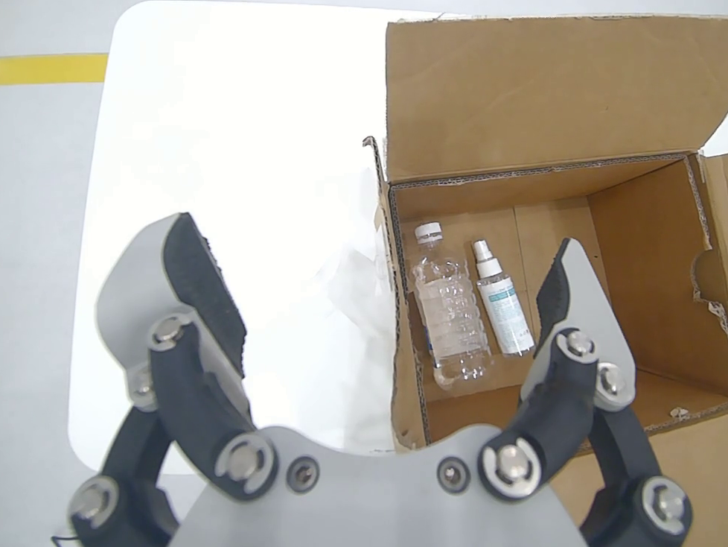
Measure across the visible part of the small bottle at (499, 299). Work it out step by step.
Physical span: about 13.9 cm
Edges: (478, 240), (520, 355)
Span in pixels = sqrt((520 - 478)^2 + (355 - 240)^2) = 122 px
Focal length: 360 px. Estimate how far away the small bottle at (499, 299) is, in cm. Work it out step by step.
Distance = focal length * physical span / span in pixels = 360 * 13.9 / 122 = 41.0 cm
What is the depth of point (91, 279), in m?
0.407
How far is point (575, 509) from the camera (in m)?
0.251
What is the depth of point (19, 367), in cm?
90.7
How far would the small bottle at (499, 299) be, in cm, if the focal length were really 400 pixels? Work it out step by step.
Distance = focal length * physical span / span in pixels = 400 * 13.9 / 122 = 45.6 cm
